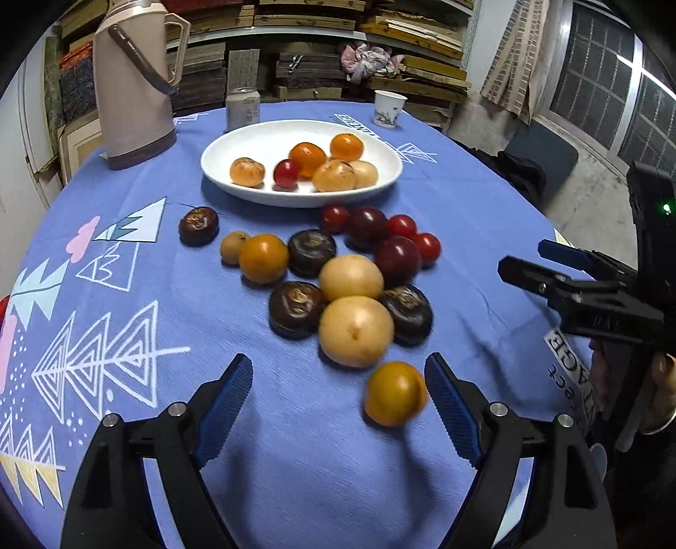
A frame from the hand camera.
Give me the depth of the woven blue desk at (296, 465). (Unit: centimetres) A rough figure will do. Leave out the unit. 12
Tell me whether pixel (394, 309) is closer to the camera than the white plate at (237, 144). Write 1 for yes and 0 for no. 1
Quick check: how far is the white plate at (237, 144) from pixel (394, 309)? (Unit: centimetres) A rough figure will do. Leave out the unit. 33
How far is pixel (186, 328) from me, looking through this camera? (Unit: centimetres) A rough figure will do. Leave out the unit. 17
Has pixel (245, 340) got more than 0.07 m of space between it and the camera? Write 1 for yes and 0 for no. 1
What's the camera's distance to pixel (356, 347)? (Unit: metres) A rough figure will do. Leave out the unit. 0.14
